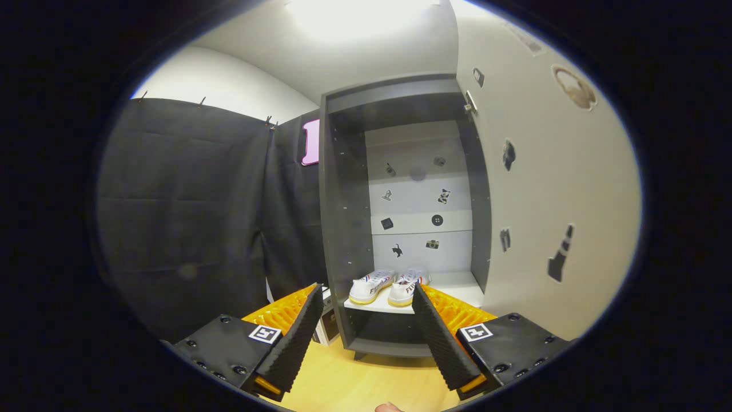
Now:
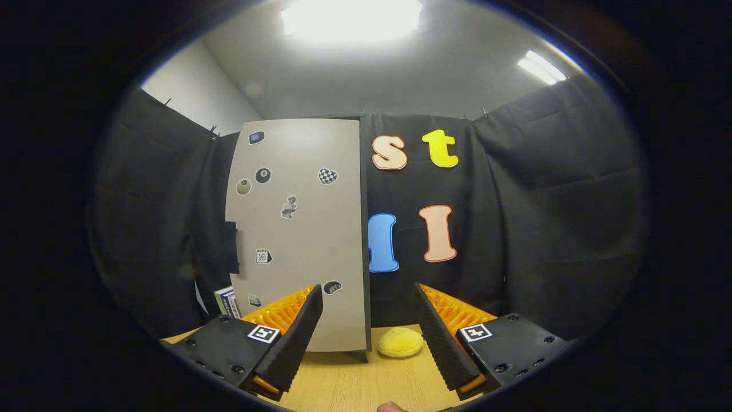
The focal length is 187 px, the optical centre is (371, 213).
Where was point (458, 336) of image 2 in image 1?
on the gripper
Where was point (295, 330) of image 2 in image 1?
on the gripper
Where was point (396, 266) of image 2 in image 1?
hidden
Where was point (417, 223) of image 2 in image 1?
hidden
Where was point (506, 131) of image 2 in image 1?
out of view
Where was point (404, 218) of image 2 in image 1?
hidden
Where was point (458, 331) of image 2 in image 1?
on the gripper
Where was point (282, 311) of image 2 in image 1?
on the gripper
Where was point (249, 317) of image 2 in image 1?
on the gripper
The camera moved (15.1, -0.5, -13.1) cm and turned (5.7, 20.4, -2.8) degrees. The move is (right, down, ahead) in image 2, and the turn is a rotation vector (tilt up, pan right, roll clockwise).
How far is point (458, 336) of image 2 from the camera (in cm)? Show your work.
In image 1: it moves with the camera, so can't triangulate
Estimated depth ~ 6.4 cm
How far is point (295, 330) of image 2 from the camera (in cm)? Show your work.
In image 1: it moves with the camera, so can't triangulate
Estimated depth ~ 7.6 cm
